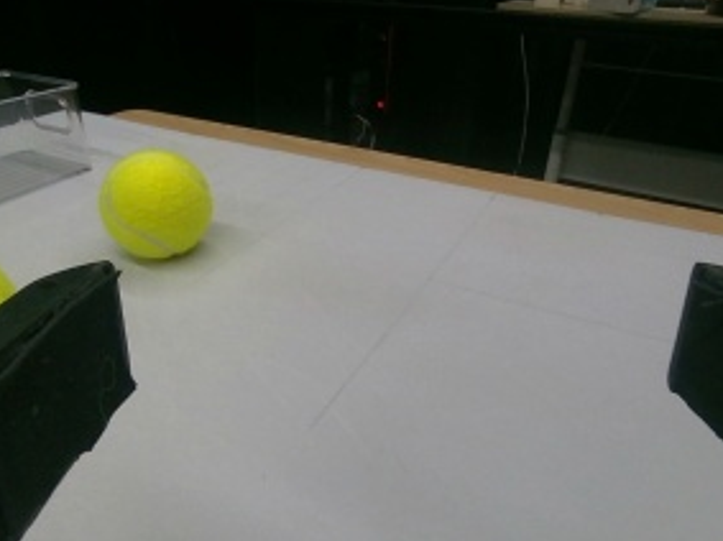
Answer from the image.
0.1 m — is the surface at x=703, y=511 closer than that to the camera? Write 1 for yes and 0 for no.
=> 0
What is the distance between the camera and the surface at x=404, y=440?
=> approx. 0.224 m
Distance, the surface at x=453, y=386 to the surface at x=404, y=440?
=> approx. 0.040 m
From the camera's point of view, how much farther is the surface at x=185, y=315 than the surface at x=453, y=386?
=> approx. 0.042 m
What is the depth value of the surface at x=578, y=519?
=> approx. 0.196 m
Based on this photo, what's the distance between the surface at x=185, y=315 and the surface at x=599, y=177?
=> approx. 1.561 m
